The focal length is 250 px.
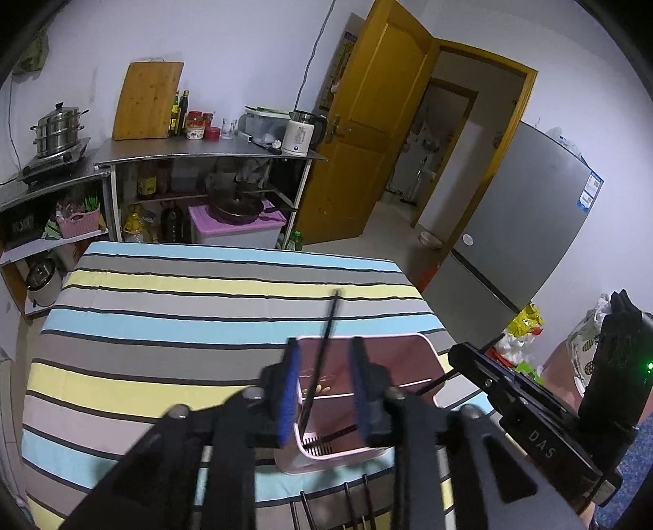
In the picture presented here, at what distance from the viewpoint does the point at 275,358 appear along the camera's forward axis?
0.320 meters

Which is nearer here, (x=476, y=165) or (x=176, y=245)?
(x=176, y=245)

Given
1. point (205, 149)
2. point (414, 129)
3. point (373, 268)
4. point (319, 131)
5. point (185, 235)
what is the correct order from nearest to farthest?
1. point (373, 268)
2. point (205, 149)
3. point (319, 131)
4. point (185, 235)
5. point (414, 129)

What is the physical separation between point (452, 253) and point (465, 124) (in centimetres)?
217.1

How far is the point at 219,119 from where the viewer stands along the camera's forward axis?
3.736 ft

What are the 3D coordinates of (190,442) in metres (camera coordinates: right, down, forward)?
(-0.037, 0.046, 0.053)

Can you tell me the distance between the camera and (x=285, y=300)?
0.416 meters

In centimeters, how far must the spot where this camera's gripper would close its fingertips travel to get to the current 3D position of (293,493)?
20.5

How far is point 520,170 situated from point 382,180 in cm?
128.6

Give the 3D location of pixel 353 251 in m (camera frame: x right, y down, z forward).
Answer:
(0.251, -0.239, 2.060)

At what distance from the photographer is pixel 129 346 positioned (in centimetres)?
24.7

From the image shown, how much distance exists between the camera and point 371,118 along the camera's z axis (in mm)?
1389

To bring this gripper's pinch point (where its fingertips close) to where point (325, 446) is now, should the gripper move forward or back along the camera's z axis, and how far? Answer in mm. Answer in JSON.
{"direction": "forward", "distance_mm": 114}

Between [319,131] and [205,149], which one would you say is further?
[319,131]

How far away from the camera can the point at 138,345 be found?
0.835 ft

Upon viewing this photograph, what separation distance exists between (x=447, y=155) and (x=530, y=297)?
228.4 cm

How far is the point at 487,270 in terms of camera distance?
100.3 cm

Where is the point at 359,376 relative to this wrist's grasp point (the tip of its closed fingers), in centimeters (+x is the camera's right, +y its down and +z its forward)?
(1.4, 0.1, -4.2)

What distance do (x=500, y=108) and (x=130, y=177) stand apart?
10.724 ft

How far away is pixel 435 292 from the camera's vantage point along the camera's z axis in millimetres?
1242

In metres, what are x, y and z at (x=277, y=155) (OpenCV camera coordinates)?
(-0.215, -0.589, 1.075)

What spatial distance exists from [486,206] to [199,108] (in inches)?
61.03

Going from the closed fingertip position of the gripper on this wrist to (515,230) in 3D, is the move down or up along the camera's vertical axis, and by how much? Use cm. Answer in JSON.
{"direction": "up", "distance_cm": 25.4}

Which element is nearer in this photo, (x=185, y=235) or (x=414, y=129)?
(x=185, y=235)

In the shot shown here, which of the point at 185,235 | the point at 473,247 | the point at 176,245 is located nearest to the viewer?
the point at 176,245

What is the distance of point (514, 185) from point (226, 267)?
1150 mm

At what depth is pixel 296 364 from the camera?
0.321 feet
